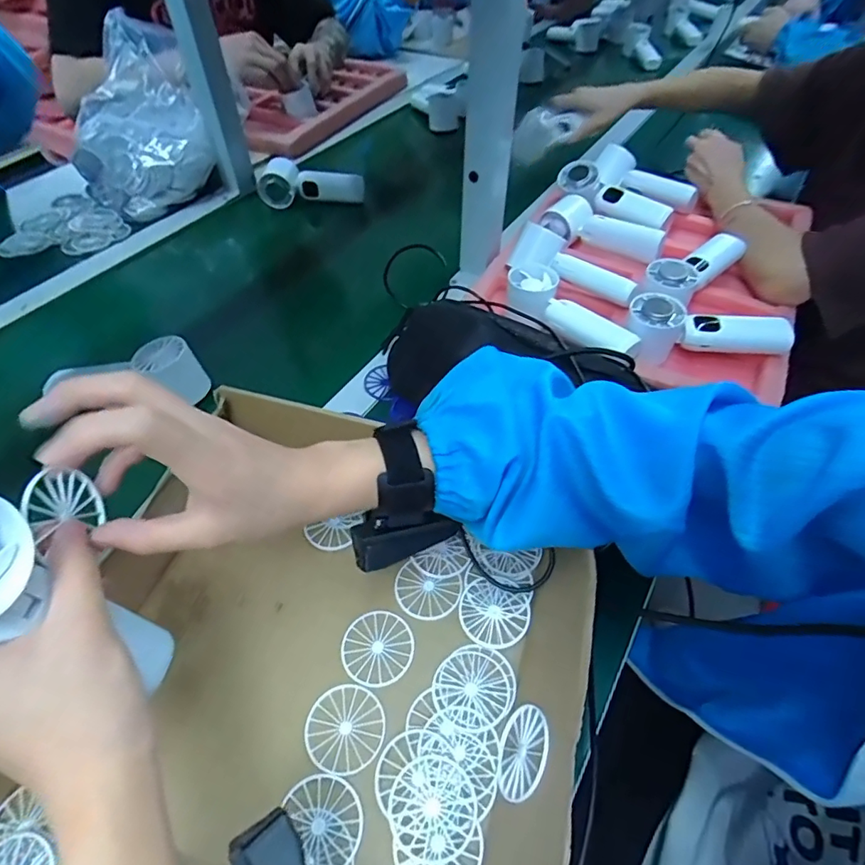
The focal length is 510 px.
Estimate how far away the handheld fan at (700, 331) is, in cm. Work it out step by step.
Endpoints: (626, 322), (791, 349)
Real size ≈ 17.1 cm
Size in the image = √((791 − 626)² + (349 − 322)²) = 167 px
Distance = focal length × real size / size in the image = 510 × 17.1 / 167 = 52.2 cm
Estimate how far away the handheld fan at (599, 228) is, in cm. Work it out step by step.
Endpoints: (546, 209), (658, 255)
Real size ≈ 15.2 cm
Size in the image = √((658 − 546)² + (255 − 209)²) = 121 px
Distance = focal length × real size / size in the image = 510 × 15.2 / 121 = 64.1 cm
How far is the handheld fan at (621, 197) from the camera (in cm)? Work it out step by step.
Endpoints: (561, 169), (665, 228)
Real size ≈ 15.8 cm
Size in the image = √((665 − 561)² + (228 − 169)²) = 120 px
Distance = focal length × real size / size in the image = 510 × 15.8 / 120 = 67.2 cm
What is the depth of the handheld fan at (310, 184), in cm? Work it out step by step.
Endpoints: (257, 183), (364, 183)
Real size ≈ 16.3 cm
Size in the image = 364 − 257 = 107 px
Distance = focal length × real size / size in the image = 510 × 16.3 / 107 = 77.7 cm
